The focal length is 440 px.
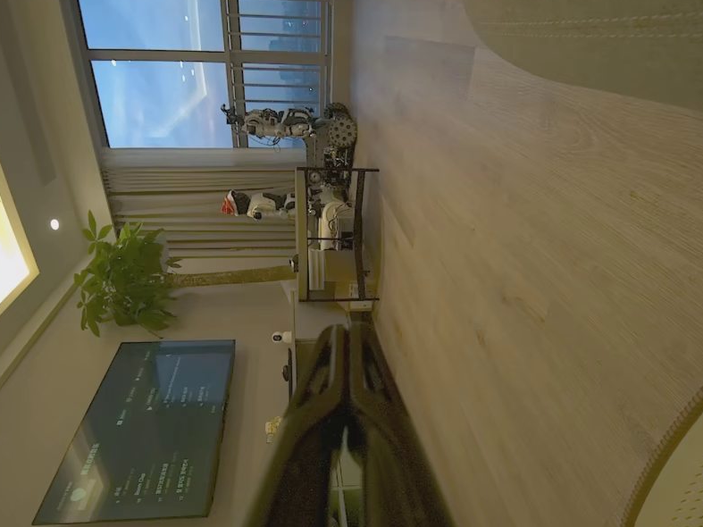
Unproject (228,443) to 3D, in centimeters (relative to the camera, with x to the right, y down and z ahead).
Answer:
(-65.8, 96.8, 237.6)

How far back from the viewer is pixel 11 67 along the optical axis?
3157 mm

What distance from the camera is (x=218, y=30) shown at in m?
3.572

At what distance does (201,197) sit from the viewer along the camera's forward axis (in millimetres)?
3974

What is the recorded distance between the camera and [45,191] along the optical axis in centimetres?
361.1

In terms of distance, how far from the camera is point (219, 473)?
88.03 inches

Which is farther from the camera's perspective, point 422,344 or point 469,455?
point 422,344

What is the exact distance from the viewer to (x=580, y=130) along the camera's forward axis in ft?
2.554

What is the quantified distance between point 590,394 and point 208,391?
2315 millimetres

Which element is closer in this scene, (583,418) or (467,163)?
(583,418)

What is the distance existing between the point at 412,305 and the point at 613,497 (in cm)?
124.7

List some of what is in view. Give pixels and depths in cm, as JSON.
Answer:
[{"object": "plant", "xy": [122, 279], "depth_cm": 345.0}, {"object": "wall screen", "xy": [147, 427], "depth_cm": 245.4}]

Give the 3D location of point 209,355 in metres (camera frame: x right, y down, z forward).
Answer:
(-0.929, 0.606, 2.913)

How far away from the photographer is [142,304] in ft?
11.373

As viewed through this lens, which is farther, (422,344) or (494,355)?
(422,344)

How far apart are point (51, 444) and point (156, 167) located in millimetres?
2333

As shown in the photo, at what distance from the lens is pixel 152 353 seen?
297.8cm

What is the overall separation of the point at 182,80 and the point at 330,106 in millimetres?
1280
